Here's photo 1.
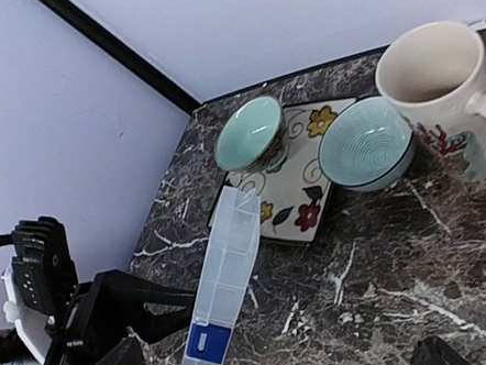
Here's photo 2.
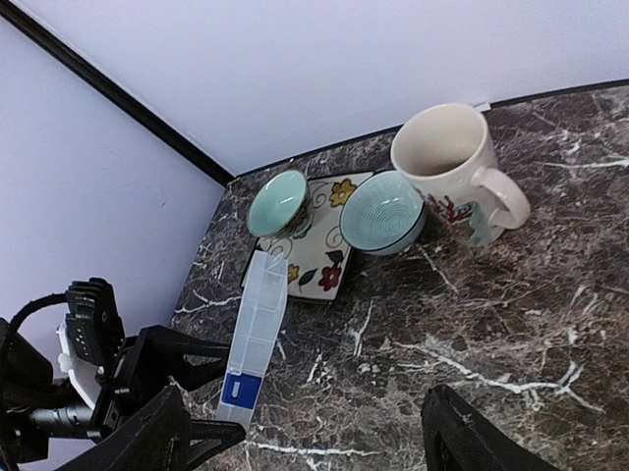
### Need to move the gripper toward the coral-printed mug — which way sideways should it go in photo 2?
right

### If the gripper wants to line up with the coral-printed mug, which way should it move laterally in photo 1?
right

